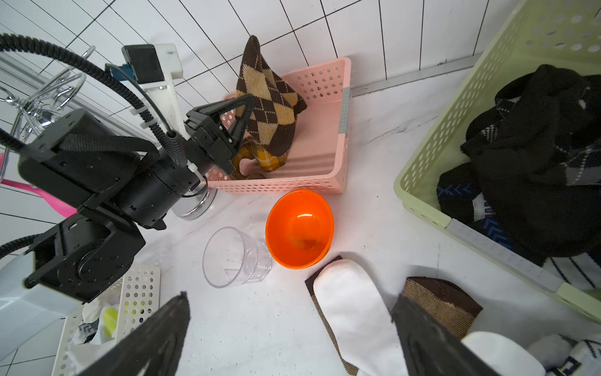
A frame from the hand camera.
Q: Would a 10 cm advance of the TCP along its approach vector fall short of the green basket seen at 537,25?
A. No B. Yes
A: B
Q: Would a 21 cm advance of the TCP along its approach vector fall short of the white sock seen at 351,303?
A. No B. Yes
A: A
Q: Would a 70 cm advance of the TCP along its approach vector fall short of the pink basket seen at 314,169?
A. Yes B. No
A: B
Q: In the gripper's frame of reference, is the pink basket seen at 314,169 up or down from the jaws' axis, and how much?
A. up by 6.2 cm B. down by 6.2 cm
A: B
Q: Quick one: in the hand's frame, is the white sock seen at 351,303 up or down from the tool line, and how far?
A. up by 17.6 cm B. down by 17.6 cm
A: B
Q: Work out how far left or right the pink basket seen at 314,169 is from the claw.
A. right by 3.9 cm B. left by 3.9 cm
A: A
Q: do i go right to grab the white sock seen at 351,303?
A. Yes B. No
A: A
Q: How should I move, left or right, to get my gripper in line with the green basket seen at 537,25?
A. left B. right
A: B
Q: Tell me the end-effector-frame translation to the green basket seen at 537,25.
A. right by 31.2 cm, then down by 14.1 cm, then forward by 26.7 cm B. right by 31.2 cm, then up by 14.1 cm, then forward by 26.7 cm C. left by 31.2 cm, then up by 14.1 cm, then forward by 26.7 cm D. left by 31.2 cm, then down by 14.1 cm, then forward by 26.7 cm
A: B
